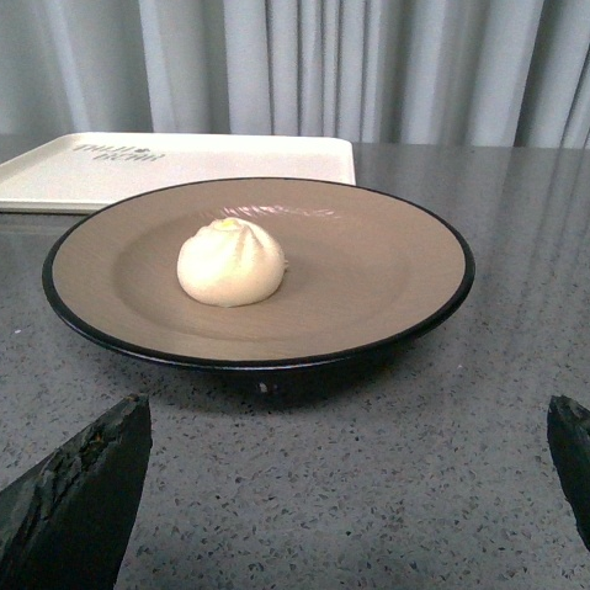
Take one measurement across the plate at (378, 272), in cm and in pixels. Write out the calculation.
Real size: about 20.9 cm
Edge pixels: (43, 274), (473, 274)
Apparent size = 473 - 43 = 430 px
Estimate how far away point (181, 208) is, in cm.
33.3
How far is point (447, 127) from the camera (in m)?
0.689
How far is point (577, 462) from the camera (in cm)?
9.0
